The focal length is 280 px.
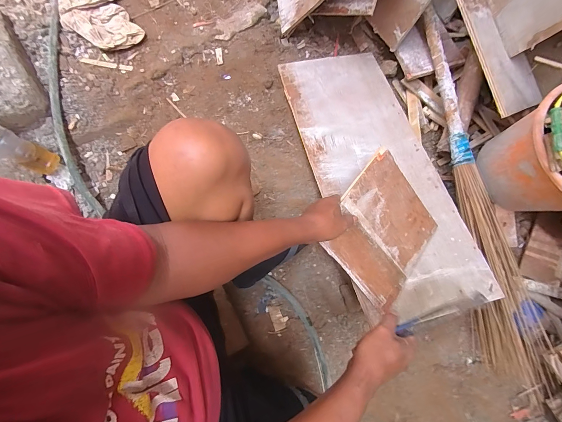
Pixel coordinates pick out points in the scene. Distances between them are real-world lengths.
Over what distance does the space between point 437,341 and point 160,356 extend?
70.3 cm

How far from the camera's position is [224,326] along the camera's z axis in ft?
2.489

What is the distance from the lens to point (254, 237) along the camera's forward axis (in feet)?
1.277

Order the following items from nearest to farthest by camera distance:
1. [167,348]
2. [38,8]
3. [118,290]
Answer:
[118,290]
[167,348]
[38,8]

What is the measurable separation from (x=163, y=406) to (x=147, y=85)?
92.4cm

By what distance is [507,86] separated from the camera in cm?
71.3

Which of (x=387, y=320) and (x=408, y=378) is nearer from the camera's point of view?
(x=387, y=320)

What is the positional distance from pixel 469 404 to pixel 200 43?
1287mm

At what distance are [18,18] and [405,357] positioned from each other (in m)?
1.479

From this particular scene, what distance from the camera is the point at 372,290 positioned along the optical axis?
553 millimetres

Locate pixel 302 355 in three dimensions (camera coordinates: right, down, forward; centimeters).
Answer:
(5.7, 38.8, 75.6)

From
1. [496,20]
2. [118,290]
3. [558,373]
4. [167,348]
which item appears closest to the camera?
[118,290]

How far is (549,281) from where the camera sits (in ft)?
2.510

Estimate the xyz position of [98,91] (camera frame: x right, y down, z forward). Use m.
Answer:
(-0.582, -0.381, 0.898)

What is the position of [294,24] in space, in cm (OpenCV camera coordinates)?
(4.3, -58.0, 87.7)

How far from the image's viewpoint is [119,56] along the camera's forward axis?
93.8cm

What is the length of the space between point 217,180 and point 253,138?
55.2 cm

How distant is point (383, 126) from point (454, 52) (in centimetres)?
32.5

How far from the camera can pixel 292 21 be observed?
872 millimetres

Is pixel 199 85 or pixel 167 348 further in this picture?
pixel 199 85

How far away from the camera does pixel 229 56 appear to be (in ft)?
3.053

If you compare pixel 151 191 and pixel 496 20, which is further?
pixel 496 20

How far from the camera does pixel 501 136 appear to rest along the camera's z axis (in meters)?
0.710
